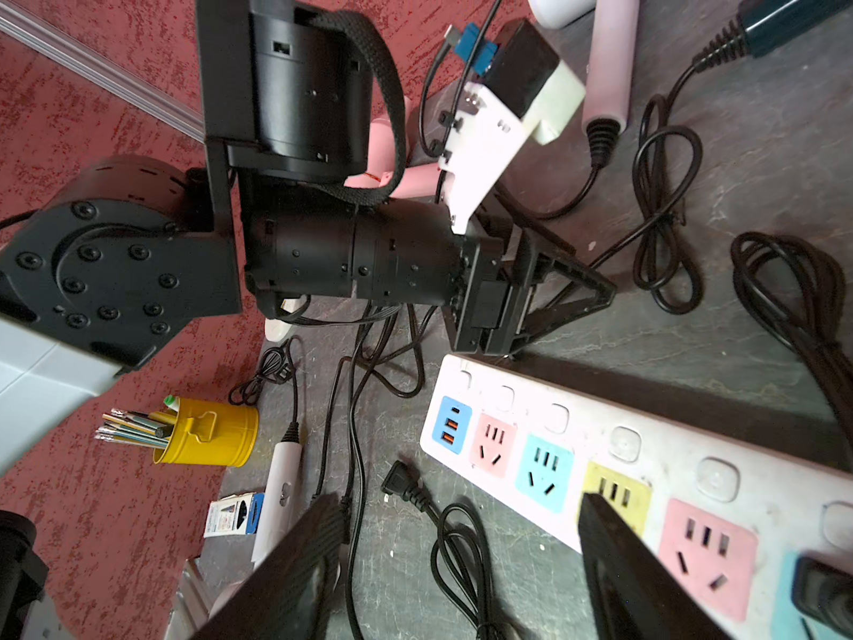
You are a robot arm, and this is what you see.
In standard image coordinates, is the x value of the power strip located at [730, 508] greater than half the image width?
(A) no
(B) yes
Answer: B
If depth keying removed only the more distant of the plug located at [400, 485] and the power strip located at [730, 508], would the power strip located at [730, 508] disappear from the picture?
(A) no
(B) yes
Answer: A
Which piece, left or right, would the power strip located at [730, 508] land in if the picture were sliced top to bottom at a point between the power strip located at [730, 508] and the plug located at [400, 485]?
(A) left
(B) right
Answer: B
